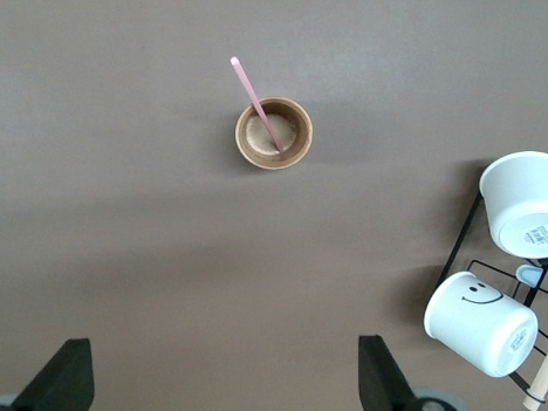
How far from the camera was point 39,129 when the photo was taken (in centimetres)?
60.3

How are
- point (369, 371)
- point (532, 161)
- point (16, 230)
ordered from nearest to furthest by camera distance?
point (369, 371) < point (532, 161) < point (16, 230)

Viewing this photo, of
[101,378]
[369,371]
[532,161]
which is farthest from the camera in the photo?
[101,378]

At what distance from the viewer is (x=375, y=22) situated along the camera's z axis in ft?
1.91

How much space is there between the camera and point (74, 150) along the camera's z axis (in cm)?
60.9

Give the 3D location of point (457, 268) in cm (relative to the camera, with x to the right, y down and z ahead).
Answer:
(25.0, 8.6, 63.3)

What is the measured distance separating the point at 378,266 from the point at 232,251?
0.673 feet

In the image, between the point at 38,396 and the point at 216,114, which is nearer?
the point at 38,396

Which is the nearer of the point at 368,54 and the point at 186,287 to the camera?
the point at 368,54

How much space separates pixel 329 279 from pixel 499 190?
0.821 feet

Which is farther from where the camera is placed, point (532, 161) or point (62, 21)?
point (62, 21)

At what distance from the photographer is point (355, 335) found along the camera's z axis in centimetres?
66.2

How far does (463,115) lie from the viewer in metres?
0.60

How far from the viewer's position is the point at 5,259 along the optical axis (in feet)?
2.09

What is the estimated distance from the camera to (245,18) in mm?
579

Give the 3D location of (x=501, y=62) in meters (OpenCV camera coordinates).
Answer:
(0.299, -0.188, 0.592)

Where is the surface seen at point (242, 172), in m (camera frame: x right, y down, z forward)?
(-0.043, -0.045, 0.617)

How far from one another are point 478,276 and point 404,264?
0.10m

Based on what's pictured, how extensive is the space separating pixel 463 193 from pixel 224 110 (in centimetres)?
34.3

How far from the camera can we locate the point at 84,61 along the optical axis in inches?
23.12

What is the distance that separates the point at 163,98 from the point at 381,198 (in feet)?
1.06

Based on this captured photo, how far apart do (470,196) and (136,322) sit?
1.642ft

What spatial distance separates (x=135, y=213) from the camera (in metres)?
0.63
